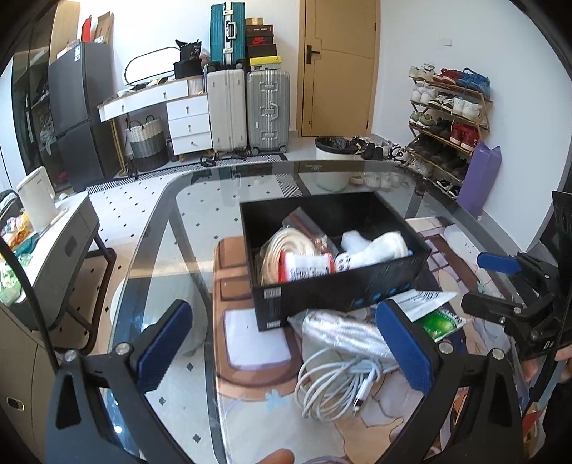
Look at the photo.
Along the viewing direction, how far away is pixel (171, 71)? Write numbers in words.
one hundred twenty-eight centimetres
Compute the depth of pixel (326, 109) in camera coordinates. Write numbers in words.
two hundred centimetres
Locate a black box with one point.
(333, 282)
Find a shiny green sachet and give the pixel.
(442, 321)
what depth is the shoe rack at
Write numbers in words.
one hundred ten centimetres
